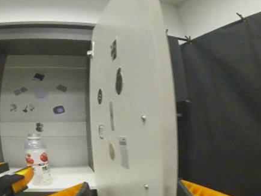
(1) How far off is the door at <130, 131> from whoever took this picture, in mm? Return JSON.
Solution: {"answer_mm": 243}
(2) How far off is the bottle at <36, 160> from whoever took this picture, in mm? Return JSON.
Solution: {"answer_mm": 526}
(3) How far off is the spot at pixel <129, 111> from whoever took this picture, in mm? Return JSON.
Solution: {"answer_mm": 244}
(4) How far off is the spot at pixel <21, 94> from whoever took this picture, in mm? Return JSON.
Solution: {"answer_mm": 821}
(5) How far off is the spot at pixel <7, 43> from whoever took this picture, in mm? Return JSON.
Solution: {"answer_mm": 626}
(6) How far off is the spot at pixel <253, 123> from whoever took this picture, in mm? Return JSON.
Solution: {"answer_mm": 877}
